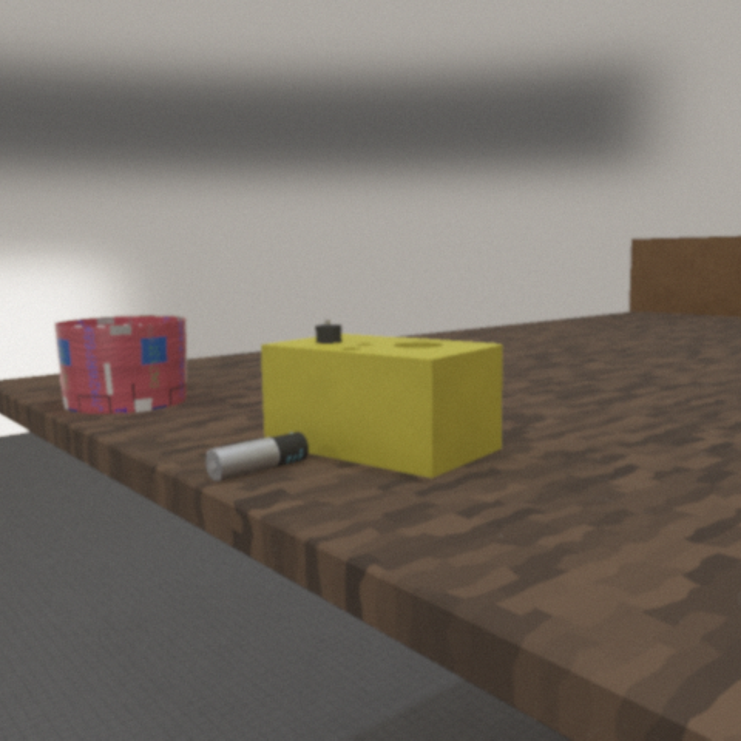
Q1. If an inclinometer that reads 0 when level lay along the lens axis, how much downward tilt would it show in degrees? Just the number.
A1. 9

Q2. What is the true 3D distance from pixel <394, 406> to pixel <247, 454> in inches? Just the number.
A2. 4.0

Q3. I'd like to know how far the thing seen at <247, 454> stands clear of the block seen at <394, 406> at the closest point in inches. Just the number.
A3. 0.7

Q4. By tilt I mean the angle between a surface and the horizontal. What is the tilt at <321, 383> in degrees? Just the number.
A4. 90

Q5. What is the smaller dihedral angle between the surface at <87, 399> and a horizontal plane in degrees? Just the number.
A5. 86

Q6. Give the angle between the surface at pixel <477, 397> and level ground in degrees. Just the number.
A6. 90

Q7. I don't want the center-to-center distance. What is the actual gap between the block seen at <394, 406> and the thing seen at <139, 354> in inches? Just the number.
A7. 7.2

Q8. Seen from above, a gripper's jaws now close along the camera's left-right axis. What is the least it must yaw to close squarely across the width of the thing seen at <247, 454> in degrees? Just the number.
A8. 48

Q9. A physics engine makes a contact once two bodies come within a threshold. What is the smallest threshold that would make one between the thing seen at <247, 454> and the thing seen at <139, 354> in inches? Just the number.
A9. 9.3

